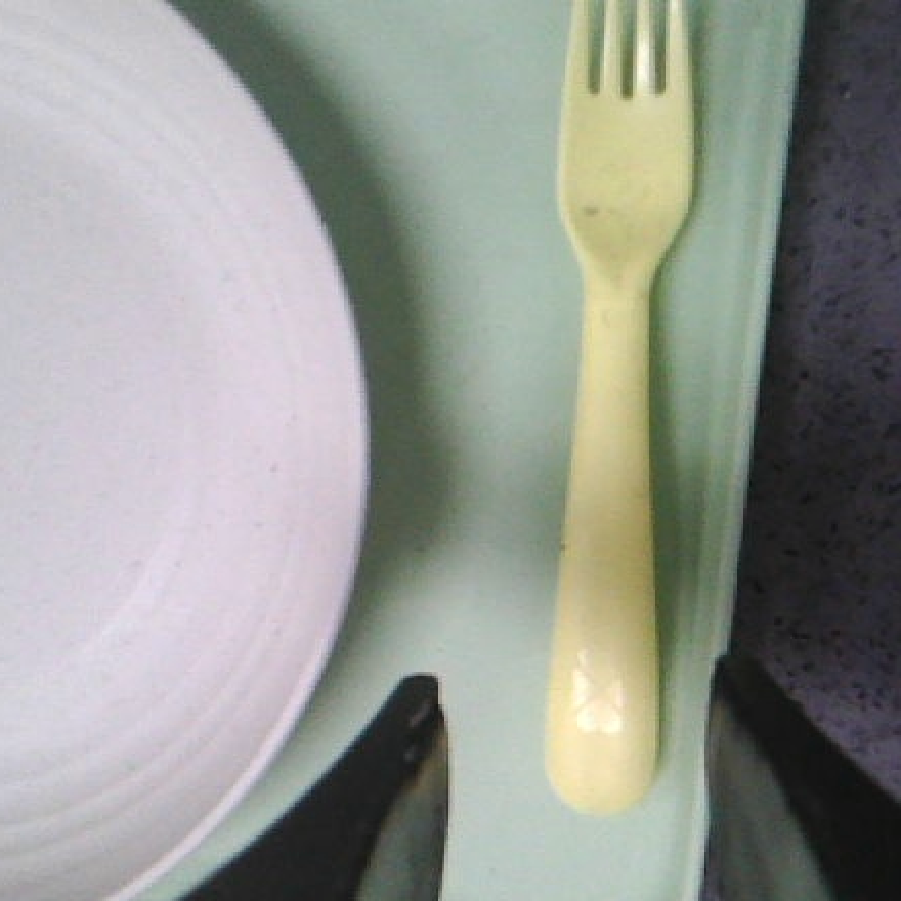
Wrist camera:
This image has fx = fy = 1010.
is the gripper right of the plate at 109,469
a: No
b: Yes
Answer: b
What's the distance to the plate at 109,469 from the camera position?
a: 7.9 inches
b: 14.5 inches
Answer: a
